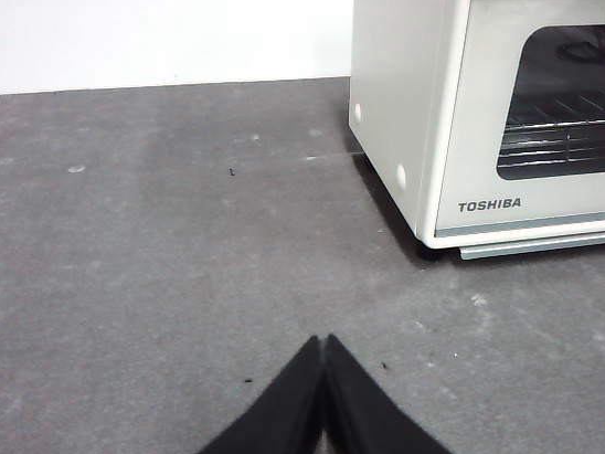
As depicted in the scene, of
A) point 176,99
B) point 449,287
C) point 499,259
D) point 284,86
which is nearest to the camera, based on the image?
point 449,287

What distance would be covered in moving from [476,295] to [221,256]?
0.177 m

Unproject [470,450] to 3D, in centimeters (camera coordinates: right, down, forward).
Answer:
(7.8, 10.4, 23.1)

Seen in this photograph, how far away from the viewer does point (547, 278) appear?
33.4 cm

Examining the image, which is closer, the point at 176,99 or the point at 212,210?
the point at 212,210

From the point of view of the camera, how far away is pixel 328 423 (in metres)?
0.122

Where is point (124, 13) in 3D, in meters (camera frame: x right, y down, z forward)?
(-0.221, -0.265, 0.637)

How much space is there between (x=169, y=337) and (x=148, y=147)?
28.1 cm

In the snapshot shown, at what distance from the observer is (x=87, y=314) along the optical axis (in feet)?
1.030

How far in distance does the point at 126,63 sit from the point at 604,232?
0.591 metres

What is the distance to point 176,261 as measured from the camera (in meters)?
0.358

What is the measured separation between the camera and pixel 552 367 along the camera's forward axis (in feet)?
0.888

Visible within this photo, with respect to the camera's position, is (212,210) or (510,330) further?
(212,210)

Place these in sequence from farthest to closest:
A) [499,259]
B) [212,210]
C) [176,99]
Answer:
[176,99], [212,210], [499,259]

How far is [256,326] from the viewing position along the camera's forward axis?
302mm

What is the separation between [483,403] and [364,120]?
0.835 feet

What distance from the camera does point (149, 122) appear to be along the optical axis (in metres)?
0.584

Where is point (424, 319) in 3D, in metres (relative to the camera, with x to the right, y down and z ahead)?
(0.074, 0.057, 0.303)

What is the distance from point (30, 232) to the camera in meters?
0.392

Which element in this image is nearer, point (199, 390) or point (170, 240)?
point (199, 390)

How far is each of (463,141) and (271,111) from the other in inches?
14.47

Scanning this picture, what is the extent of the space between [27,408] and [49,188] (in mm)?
244

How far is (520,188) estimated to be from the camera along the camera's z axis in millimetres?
306
